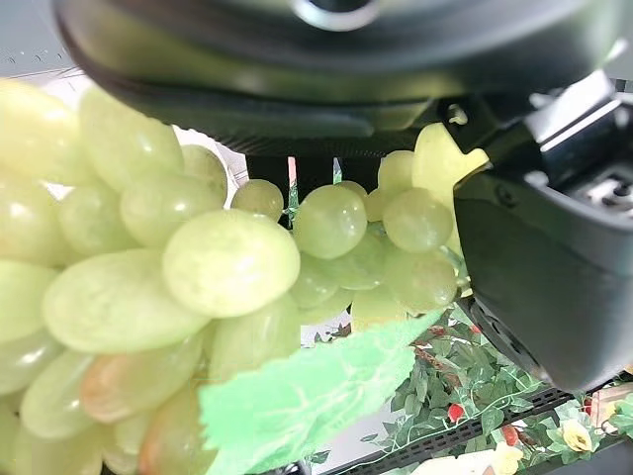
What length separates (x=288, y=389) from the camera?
2.66 inches

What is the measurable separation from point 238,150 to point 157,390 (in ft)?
0.198

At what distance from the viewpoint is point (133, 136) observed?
2.51 inches

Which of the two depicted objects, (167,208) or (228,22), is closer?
(228,22)

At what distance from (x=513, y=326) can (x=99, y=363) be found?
93mm

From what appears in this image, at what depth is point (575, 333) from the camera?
6.0 centimetres

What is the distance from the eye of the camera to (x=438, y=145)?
0.069 metres

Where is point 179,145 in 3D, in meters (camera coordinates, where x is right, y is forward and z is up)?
(-0.036, 0.071, 0.024)

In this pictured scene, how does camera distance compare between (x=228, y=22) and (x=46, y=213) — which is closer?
(x=228, y=22)

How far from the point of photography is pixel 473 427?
21.34 inches

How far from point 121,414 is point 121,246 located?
3.6 cm

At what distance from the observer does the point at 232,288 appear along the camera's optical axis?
5.6 cm

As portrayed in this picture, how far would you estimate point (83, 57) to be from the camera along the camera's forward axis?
0.049 m

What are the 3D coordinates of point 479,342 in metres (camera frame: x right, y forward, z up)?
(0.315, 0.639, -0.201)

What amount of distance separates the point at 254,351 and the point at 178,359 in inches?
0.62

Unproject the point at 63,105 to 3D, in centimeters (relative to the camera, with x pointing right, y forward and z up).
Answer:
(-5.8, 6.5, 3.1)

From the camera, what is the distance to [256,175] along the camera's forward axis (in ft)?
0.365

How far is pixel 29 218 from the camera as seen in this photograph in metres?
0.062

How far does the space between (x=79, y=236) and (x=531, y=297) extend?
0.100 meters
